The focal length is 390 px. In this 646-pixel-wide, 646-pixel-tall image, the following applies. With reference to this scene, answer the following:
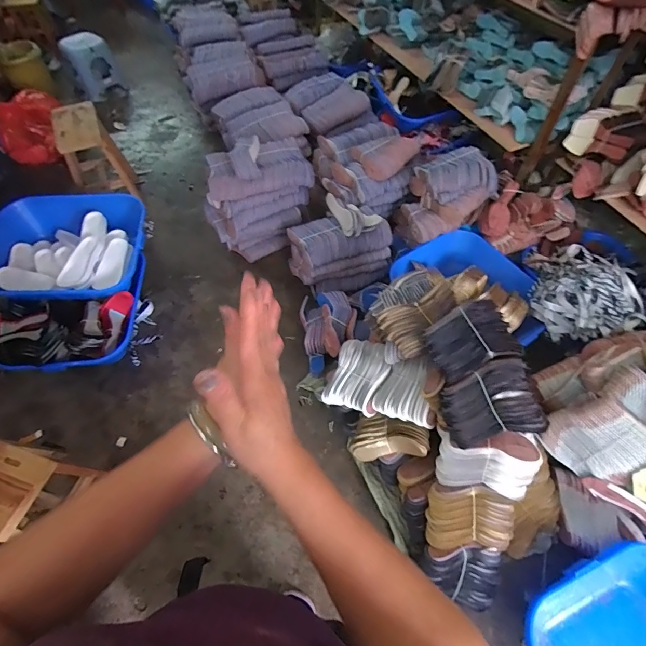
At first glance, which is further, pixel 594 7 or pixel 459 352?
pixel 594 7

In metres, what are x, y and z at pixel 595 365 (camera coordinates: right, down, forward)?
(0.923, 0.145, 1.324)

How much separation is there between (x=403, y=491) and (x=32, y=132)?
260.3 centimetres

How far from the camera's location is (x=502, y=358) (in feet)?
3.390

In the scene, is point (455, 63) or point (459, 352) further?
point (455, 63)

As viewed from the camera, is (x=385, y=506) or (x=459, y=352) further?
(x=385, y=506)

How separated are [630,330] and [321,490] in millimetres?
1672

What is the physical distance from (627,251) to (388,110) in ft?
4.811

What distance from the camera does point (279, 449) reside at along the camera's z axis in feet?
1.037

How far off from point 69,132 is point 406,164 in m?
1.543

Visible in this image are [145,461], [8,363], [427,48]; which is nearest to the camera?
[145,461]

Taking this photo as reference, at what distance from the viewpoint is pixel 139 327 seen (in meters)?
1.699

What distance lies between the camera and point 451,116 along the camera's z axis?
240.2 centimetres

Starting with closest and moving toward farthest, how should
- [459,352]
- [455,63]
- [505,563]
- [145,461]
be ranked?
1. [145,461]
2. [459,352]
3. [505,563]
4. [455,63]

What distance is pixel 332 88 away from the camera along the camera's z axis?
7.693 feet

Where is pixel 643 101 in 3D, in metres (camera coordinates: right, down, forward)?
(1.294, -0.895, 1.579)

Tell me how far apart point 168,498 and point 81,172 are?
216.5cm

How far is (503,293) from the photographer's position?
1655mm

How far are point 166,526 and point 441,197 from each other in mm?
1604

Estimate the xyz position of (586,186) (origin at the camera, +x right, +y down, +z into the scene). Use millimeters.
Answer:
(1119, -581, 1658)

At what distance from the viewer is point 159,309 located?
1.765 m

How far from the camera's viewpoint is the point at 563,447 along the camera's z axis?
119.5cm

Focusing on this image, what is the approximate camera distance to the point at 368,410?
1.276 metres
